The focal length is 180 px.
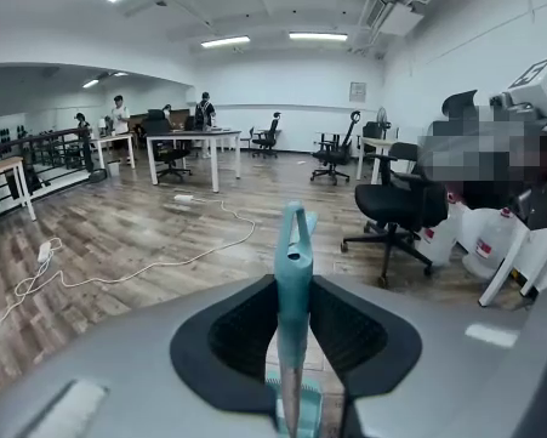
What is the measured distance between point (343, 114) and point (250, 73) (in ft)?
9.68

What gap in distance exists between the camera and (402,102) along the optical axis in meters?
2.77

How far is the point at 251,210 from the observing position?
6.189 ft

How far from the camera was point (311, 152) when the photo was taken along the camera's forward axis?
5130mm

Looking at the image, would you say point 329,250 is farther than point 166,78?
No

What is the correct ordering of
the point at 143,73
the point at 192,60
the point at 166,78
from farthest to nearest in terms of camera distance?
the point at 192,60, the point at 166,78, the point at 143,73

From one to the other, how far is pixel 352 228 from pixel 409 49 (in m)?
3.82

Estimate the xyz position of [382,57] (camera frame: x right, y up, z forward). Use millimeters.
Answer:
(2962, 4373, 3338)

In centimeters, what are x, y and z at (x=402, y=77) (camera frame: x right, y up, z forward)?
(265.2, 288.8, 256.8)

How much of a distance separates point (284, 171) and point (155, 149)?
2.19 metres

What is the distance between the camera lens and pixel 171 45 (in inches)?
125.30

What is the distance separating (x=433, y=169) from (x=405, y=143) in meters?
1.97

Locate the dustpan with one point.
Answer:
(311, 419)

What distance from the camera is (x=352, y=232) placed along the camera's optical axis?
1519mm

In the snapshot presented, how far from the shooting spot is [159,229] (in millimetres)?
1506

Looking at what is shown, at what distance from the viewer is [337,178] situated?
295.6cm

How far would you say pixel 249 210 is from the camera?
1.89 meters

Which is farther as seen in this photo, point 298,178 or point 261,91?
point 261,91
